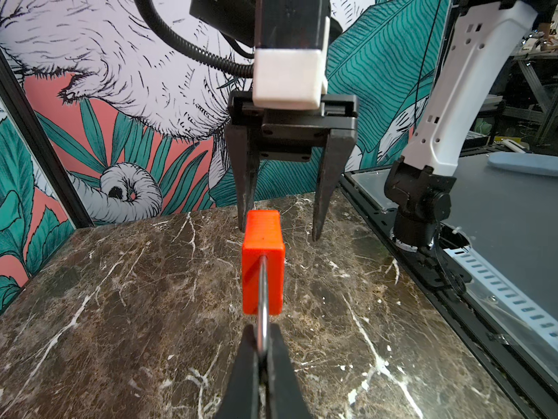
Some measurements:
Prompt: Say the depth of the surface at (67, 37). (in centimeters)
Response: Depth: 45.3 cm.

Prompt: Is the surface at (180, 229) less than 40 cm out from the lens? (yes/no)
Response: no

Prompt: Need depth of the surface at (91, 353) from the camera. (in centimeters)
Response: Maybe 32.5 cm.

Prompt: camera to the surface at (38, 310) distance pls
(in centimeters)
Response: I'd estimate 38.8 cm.

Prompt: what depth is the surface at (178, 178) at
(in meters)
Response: 0.644 m, roughly.

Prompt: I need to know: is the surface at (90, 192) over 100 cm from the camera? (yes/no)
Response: no

